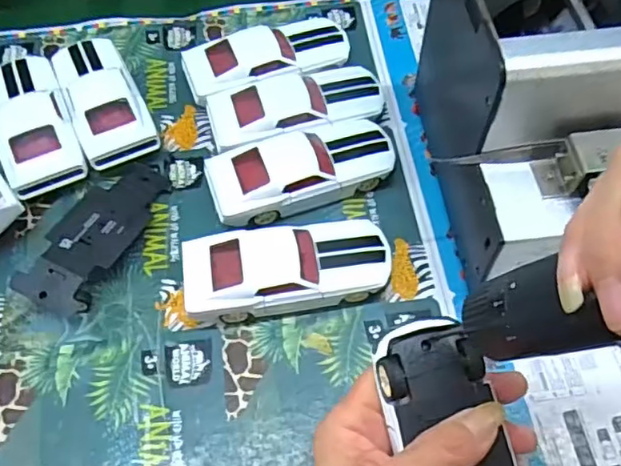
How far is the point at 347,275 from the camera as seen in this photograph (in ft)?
1.173

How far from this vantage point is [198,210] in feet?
1.349

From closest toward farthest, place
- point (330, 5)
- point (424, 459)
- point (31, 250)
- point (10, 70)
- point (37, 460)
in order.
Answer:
1. point (424, 459)
2. point (37, 460)
3. point (31, 250)
4. point (10, 70)
5. point (330, 5)

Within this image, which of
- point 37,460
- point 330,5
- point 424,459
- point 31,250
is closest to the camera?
point 424,459

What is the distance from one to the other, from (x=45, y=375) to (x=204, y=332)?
99mm

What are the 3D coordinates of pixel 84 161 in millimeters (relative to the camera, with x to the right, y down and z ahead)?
(-160, -51, 405)

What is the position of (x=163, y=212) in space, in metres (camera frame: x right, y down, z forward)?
(-0.104, -0.014, 0.404)

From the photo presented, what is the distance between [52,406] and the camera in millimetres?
342

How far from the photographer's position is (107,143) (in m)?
0.409

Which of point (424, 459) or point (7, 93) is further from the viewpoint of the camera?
point (7, 93)

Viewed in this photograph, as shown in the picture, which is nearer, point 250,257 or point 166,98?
point 250,257

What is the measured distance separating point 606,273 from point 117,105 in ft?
1.187

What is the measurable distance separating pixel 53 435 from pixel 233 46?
295 mm

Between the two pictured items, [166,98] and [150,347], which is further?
[166,98]

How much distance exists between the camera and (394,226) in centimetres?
40.1

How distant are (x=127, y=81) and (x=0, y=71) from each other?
109 mm

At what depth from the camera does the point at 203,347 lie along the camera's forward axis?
35.9 cm

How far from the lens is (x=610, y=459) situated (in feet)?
1.045

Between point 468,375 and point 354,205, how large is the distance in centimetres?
16.4

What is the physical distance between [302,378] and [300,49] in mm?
256

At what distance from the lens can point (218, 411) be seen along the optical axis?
0.338m

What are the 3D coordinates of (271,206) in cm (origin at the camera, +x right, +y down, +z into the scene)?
(-2.6, -1.8, 38.5)

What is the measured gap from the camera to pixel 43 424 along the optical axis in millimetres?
337
